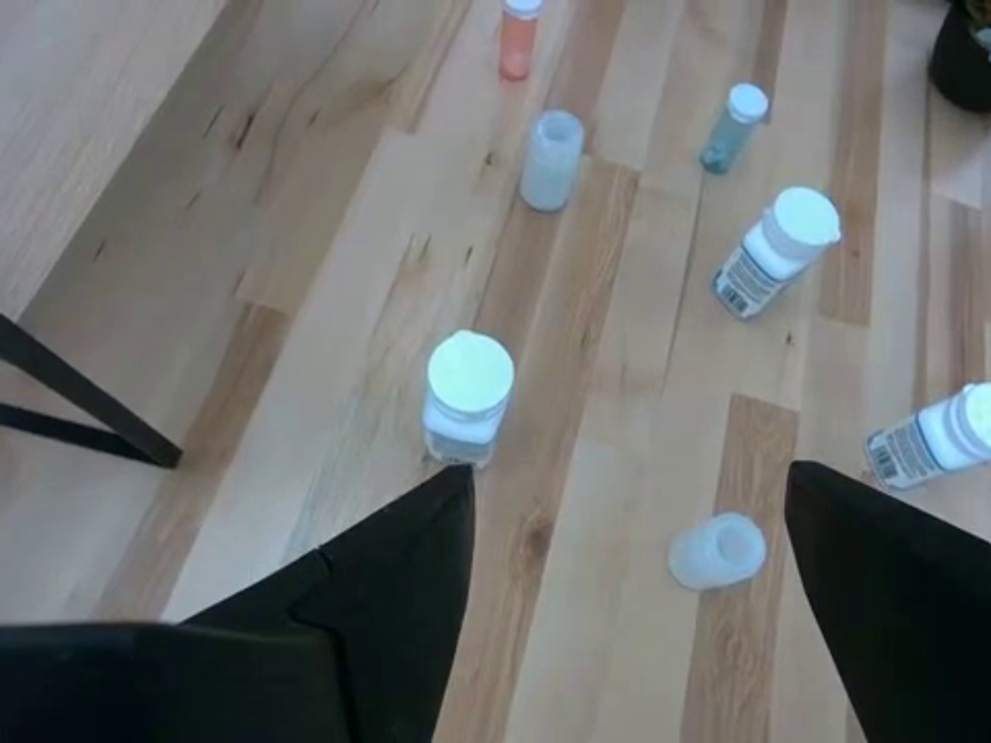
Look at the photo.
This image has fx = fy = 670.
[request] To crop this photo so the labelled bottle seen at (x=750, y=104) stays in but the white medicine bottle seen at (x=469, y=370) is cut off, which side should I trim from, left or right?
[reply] left
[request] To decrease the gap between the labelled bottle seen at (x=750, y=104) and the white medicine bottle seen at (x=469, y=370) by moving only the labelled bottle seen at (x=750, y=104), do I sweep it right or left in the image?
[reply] left
